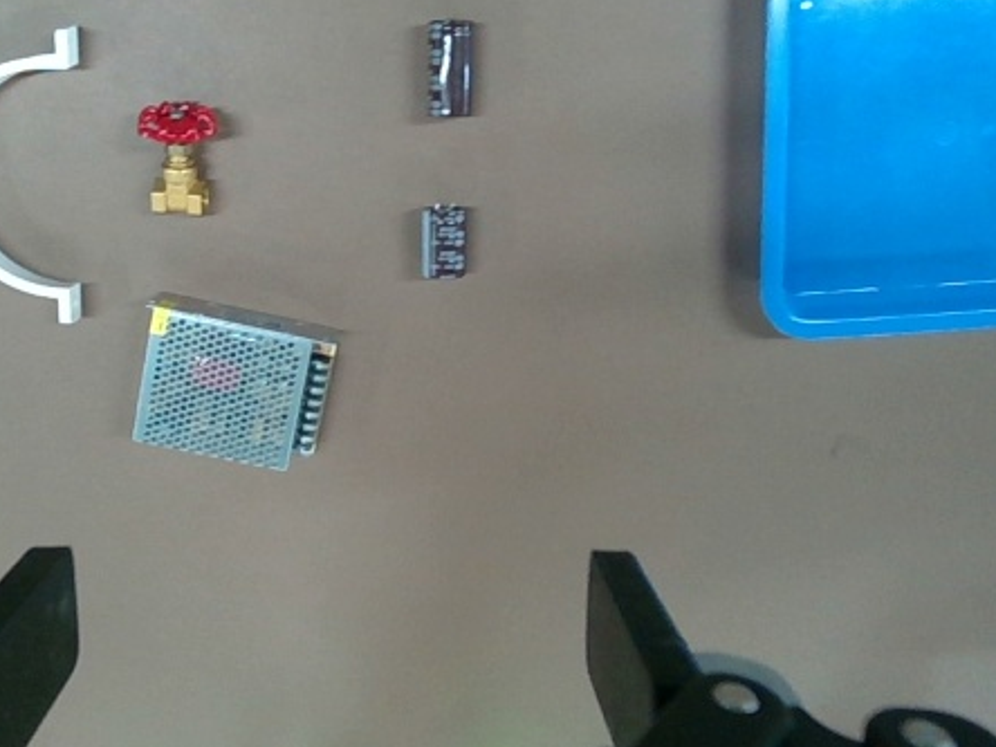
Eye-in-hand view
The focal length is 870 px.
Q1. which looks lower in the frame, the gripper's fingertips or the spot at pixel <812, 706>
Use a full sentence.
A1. In the frame, the spot at pixel <812, 706> appears lower than the gripper's fingertips.

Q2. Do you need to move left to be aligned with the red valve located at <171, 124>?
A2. yep

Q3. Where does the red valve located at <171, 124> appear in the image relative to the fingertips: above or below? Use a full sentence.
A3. The red valve located at <171, 124> appears above the fingertips in the image.

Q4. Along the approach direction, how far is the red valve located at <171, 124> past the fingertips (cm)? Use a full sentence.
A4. The remaining forward travel before the fingers are even with the red valve located at <171, 124> is 40.8cm.

